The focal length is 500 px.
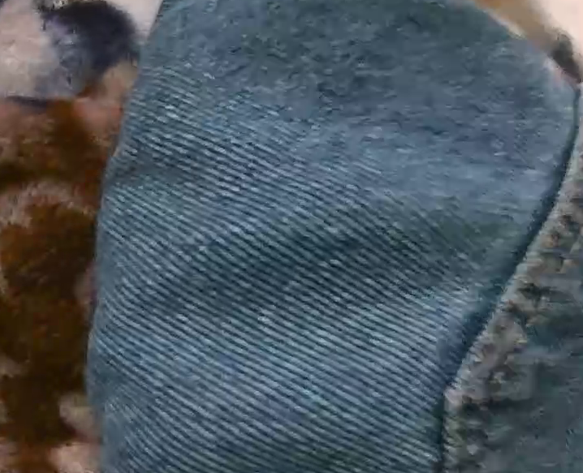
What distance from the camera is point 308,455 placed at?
6.6cm

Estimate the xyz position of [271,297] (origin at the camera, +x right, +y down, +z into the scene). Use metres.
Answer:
(-0.003, 0.009, 0.071)

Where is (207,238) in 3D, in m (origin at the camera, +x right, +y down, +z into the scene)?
(-0.012, 0.000, 0.071)

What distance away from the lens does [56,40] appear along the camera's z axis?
0.12 m

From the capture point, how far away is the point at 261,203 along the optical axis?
0.236 ft

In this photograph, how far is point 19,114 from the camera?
11.5 cm

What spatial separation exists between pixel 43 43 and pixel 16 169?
0.04 metres

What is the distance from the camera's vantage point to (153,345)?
71 millimetres

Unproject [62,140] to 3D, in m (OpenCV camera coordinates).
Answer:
(-0.061, -0.026, 0.120)

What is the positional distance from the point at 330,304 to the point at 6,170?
9.4 cm

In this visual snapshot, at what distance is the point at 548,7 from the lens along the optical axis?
0.717 ft

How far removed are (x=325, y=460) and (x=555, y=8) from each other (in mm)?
260

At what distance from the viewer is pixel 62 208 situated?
4.71 inches

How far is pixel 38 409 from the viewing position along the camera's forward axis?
0.11m

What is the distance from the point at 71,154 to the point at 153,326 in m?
0.07

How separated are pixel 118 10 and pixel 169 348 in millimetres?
105

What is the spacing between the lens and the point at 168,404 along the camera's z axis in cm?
6.7
